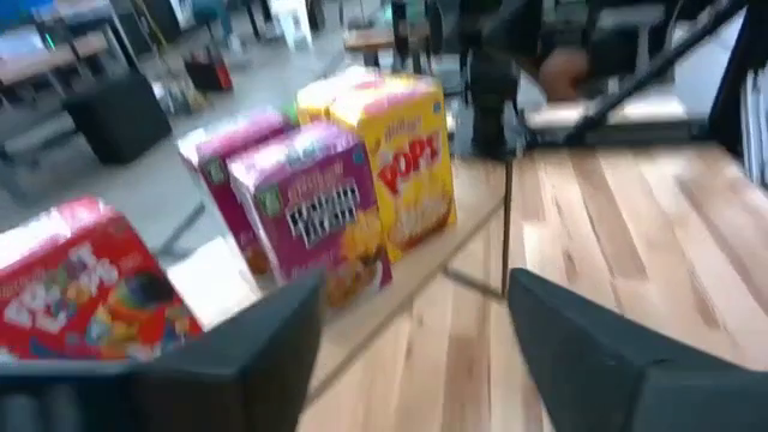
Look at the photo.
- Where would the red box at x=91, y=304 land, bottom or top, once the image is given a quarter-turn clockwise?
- Top.
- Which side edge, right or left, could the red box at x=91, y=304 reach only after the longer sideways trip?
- Right.
